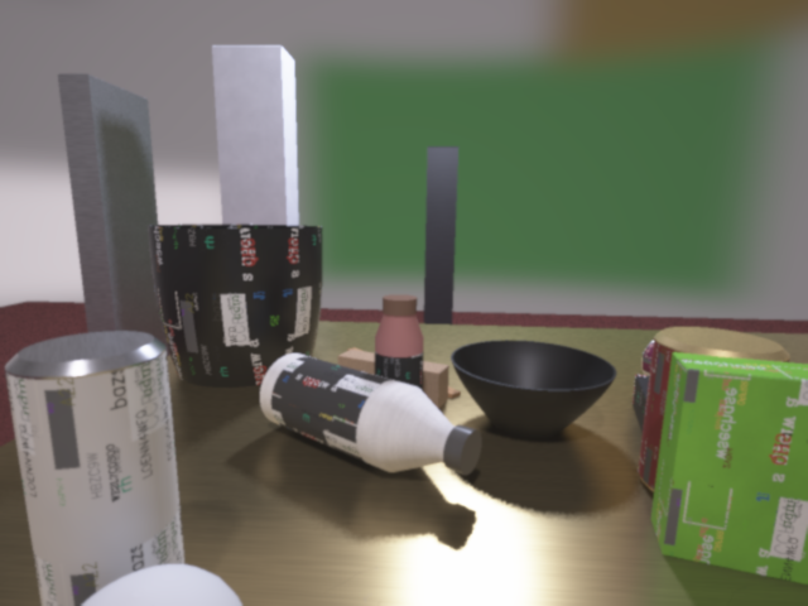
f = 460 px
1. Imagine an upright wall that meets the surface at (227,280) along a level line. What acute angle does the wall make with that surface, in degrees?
2
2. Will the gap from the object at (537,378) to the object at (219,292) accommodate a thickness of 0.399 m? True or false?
false
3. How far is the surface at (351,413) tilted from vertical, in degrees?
27
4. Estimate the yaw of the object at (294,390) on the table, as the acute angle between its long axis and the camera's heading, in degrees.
54
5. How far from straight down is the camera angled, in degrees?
79
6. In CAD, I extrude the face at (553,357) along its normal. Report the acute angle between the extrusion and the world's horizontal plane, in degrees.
29
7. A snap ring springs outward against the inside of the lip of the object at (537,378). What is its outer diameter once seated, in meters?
0.139
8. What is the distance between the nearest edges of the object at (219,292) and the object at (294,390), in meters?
0.086
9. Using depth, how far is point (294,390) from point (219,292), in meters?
0.161
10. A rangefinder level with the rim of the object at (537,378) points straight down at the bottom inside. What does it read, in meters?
0.057
